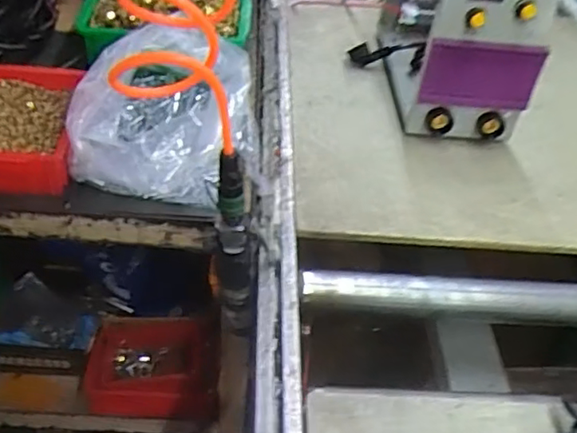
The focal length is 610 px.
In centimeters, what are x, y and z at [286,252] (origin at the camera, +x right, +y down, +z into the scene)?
(-0.3, 4.0, 68.9)

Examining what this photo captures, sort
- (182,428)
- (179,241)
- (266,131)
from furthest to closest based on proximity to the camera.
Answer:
(182,428) > (266,131) > (179,241)

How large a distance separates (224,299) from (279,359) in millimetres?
140

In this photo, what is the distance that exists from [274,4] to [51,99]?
1.775ft

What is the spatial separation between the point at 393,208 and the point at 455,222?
0.077 m

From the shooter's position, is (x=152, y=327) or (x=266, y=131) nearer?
(x=266, y=131)

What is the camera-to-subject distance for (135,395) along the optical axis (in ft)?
2.950

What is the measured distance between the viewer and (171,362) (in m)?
0.957

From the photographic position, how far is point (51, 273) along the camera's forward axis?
1045 mm

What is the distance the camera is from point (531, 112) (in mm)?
919

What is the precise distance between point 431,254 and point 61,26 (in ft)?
2.422

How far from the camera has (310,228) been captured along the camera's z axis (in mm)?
719

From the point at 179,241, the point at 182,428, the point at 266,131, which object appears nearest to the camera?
the point at 179,241

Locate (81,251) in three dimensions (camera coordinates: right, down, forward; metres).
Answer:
(-0.350, 0.059, 1.026)

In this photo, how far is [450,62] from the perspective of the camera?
80.0 centimetres

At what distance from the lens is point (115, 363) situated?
96.0 cm

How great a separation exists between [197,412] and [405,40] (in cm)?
69.2

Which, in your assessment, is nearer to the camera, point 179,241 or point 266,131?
point 179,241

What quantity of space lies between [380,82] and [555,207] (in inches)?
13.75

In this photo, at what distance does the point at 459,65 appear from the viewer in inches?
31.55

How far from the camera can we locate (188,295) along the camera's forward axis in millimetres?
1015

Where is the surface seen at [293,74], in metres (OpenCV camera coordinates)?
(0.008, -0.235, 1.018)

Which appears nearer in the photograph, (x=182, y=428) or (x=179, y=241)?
(x=179, y=241)
